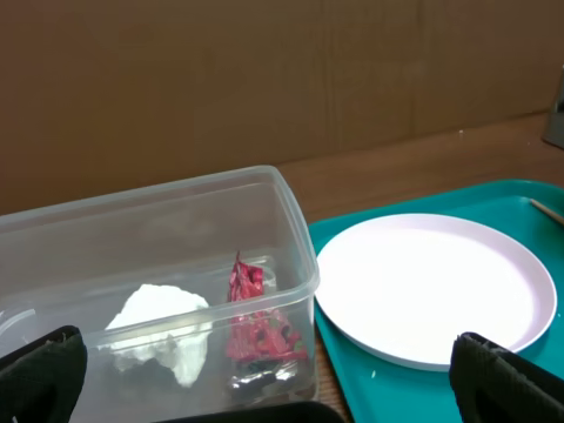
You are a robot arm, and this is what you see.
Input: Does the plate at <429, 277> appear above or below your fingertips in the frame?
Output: above
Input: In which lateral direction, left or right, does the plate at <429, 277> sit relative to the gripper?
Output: right
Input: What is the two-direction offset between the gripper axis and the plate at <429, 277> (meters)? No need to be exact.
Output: right: 0.14; down: 0.13
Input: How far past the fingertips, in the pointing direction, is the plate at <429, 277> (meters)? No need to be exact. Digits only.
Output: 0.21
